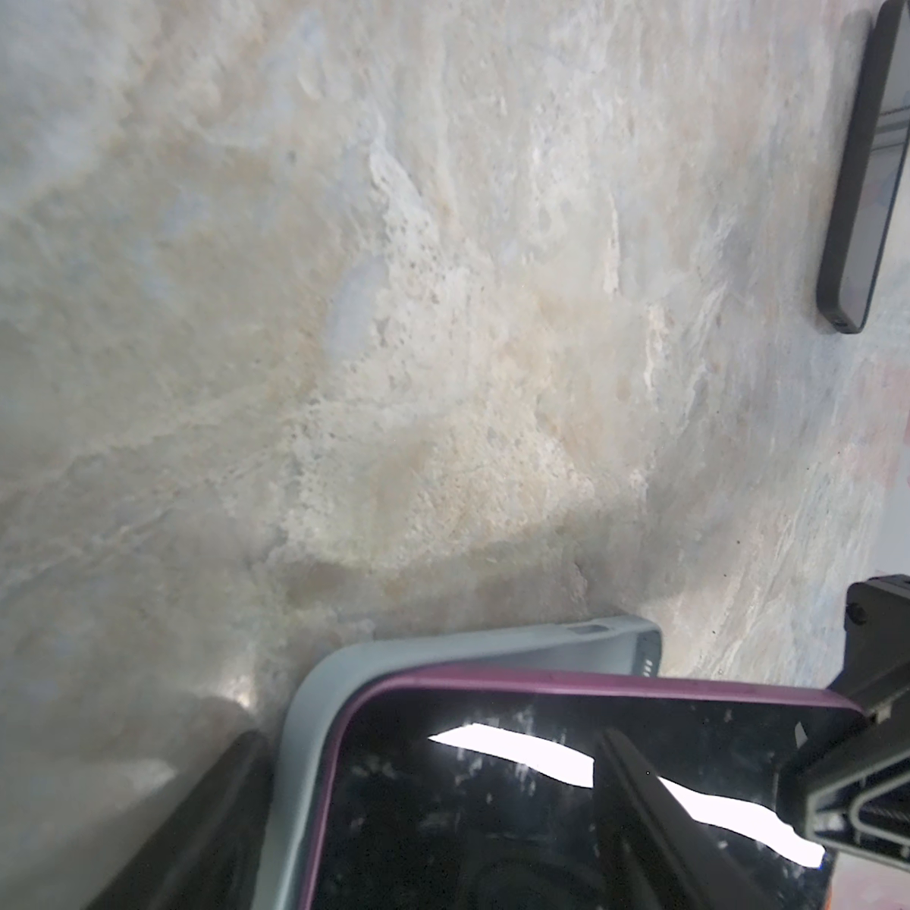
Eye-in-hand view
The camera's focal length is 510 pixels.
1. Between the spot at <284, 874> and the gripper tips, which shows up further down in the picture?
The spot at <284, 874>.
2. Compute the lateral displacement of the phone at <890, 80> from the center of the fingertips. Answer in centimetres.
24 centimetres right.
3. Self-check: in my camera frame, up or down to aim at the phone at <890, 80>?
Up.
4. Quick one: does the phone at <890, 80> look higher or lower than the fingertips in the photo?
Higher.
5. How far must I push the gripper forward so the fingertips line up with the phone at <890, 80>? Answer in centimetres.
Roughly 25 centimetres.
